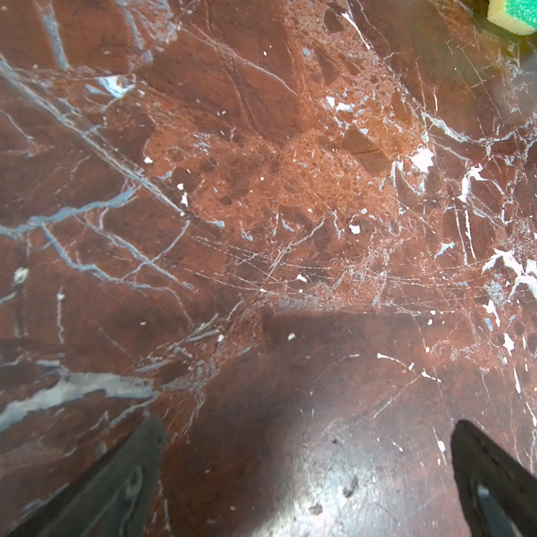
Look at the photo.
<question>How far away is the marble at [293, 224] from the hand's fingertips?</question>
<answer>approximately 87 mm</answer>
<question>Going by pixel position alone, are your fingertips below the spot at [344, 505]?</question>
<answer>no</answer>
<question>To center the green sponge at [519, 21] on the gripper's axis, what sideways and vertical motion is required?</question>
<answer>right by 194 mm, up by 151 mm</answer>
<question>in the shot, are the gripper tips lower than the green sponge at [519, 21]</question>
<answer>yes</answer>
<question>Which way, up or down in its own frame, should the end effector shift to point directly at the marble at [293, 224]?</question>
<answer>up</answer>
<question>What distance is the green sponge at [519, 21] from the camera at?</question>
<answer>approximately 269 mm</answer>
